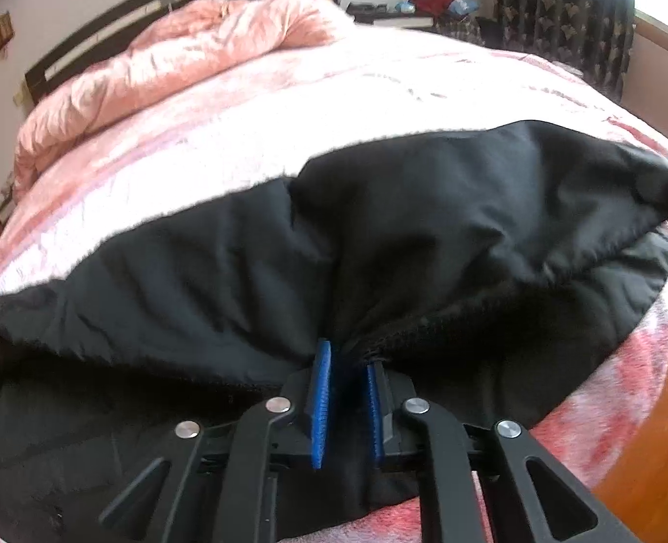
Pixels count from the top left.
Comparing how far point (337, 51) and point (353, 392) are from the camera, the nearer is point (353, 392).
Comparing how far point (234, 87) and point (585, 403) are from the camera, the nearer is point (585, 403).
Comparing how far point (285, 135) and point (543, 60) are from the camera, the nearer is point (285, 135).
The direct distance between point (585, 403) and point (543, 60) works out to 77.2 centimeters.
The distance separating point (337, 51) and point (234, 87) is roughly 28.0 centimeters.
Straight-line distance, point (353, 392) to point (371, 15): 189.4 centimeters.
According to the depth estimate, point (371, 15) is 124.6 centimeters from the camera.
